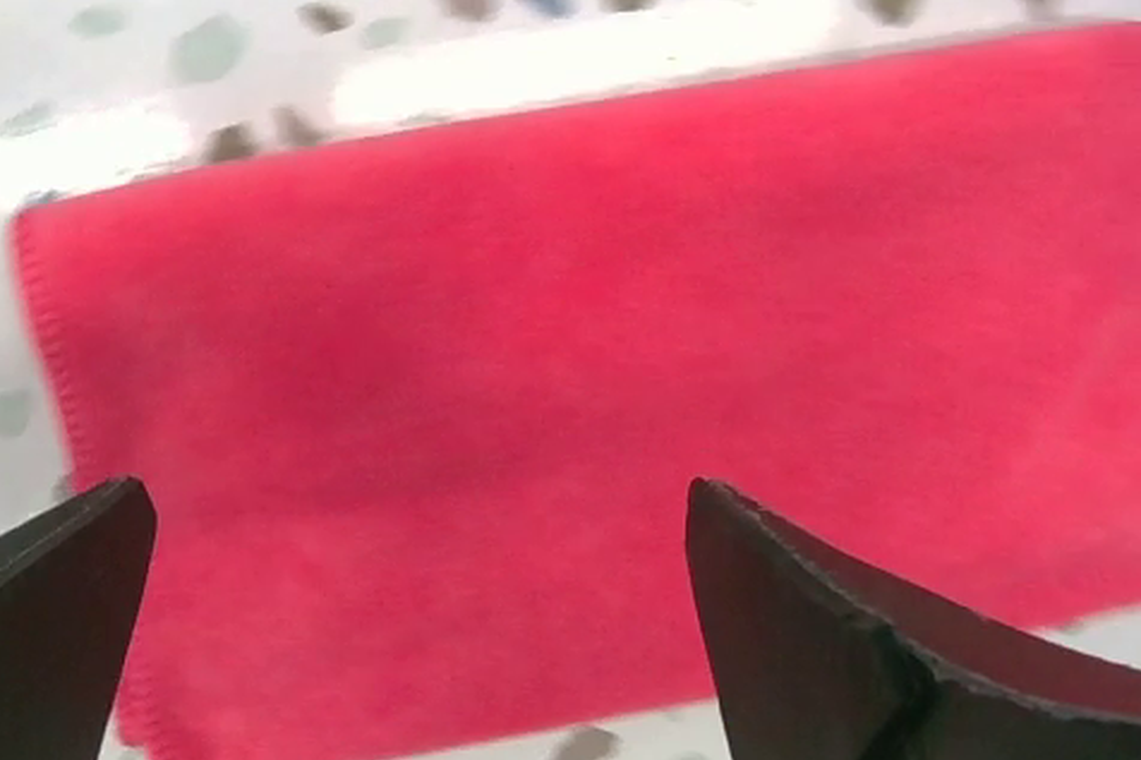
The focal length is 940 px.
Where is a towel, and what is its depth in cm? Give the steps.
Position in the image: (415, 375)
Edge pixels: (584, 105), (692, 699)
Apparent size = sqrt((692 - 584)^2 + (699 - 105)^2) = 604 px
Real size: about 15.7 cm
Distance = focal length * real size / apparent size = 940 * 15.7 / 604 = 24.4 cm
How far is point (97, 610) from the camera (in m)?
0.124
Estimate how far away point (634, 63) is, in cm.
24.0
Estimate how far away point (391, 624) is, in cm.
23.9
